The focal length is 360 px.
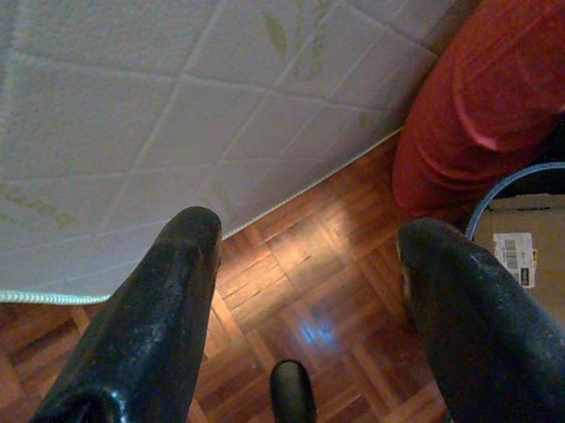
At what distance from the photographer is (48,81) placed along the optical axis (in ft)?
0.627

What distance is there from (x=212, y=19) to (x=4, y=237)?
232 millimetres

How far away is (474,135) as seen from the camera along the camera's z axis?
1.405 feet

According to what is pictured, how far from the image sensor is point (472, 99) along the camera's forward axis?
0.391 metres

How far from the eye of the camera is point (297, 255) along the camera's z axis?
0.693 meters

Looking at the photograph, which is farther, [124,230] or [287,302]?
[287,302]

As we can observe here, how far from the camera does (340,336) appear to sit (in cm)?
66.0

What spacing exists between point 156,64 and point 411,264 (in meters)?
0.203

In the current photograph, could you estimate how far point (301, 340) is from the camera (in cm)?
65.6

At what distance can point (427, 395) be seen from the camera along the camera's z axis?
638mm

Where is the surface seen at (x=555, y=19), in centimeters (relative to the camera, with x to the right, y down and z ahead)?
(22.1, -15.5, 28.5)

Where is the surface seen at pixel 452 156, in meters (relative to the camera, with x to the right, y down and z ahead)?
(0.232, -0.074, 0.483)

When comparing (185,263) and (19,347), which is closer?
(185,263)

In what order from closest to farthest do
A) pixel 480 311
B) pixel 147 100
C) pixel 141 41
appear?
pixel 480 311 → pixel 141 41 → pixel 147 100

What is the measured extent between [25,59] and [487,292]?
218 millimetres

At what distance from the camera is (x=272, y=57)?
0.290 m

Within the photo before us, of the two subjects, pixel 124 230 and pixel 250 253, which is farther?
pixel 250 253

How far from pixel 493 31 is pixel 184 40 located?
292 mm

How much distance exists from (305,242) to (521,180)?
1.241ft

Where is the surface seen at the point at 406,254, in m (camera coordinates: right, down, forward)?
(0.034, 0.012, 0.097)

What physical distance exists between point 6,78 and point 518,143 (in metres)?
0.506

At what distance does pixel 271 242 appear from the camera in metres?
0.697

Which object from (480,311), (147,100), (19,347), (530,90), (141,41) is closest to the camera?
(480,311)
